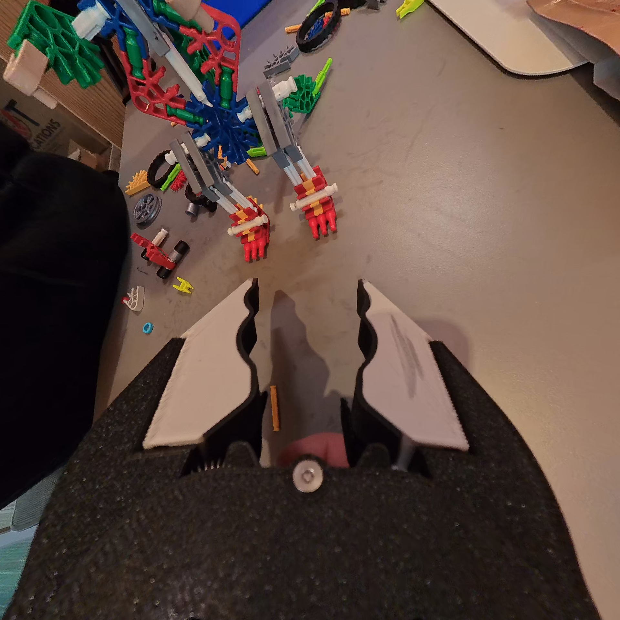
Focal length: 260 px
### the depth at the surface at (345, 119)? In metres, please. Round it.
0.20 m

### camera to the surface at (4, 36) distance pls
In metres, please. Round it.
0.52 m

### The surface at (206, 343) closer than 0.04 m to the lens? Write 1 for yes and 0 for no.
0

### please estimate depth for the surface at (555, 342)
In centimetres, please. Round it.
11 cm

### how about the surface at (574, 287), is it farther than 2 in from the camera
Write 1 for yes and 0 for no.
1

